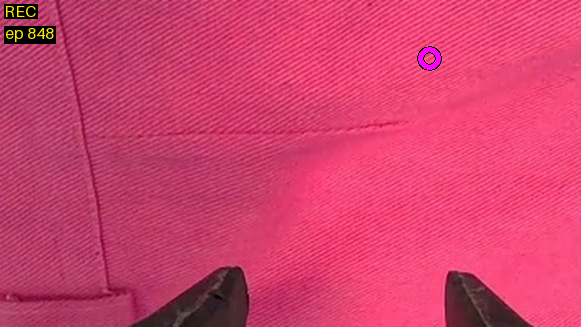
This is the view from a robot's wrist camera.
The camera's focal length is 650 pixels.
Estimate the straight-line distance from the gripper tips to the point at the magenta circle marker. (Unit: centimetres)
8.9

